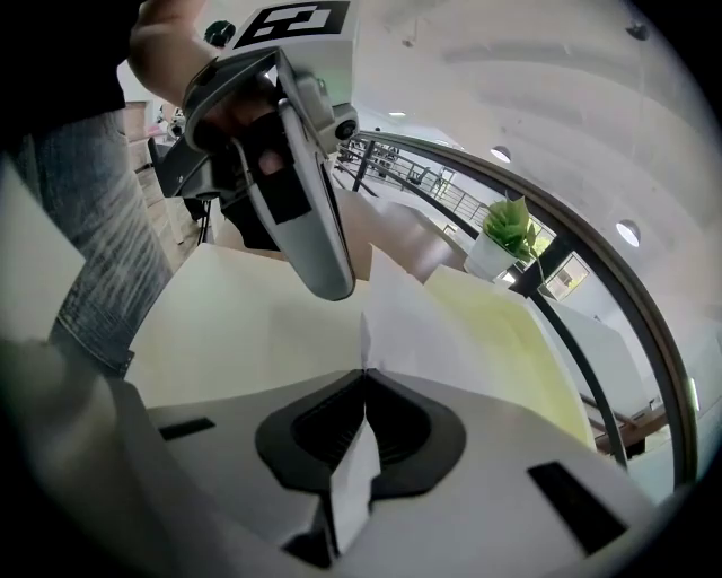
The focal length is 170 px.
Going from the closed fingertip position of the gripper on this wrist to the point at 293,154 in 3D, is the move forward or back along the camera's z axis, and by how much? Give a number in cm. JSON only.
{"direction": "back", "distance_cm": 5.0}

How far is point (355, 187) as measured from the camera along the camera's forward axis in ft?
4.454

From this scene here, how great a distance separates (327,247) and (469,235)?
0.631 metres

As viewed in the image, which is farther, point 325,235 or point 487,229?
point 487,229

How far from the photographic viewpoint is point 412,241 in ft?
1.266

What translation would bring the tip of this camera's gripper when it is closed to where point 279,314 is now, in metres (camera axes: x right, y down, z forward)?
(-0.074, -0.028, 0.046)

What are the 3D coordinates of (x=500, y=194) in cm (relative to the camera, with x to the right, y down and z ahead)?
(43.0, -29.5, 41.6)

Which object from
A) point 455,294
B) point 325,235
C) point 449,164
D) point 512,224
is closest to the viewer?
point 325,235

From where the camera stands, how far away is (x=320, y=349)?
0.142m

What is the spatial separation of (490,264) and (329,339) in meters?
0.359

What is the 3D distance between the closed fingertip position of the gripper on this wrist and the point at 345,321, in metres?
0.067

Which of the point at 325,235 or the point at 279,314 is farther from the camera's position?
the point at 279,314

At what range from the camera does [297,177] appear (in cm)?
6.1

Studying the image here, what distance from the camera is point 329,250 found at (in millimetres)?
81

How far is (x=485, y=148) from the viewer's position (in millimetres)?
3198

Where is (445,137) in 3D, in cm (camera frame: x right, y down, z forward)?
(228.2, -425.8, 361.9)

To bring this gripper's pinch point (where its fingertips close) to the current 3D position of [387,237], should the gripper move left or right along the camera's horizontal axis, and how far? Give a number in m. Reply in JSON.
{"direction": "right", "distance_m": 0.056}

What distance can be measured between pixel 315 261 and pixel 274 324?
0.095 m

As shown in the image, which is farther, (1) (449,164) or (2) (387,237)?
(1) (449,164)

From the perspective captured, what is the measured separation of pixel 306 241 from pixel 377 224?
33.6 centimetres

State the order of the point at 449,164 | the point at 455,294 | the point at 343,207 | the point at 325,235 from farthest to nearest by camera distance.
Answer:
the point at 449,164, the point at 343,207, the point at 455,294, the point at 325,235

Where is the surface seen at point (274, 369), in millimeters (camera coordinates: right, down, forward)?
(-69, 63, 117)

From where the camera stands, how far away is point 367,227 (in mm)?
351

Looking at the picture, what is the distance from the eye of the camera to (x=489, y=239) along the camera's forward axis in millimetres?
303

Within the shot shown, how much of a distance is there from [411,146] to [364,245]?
2.637 ft

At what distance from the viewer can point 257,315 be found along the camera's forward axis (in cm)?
14.4

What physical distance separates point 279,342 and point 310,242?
0.330 ft
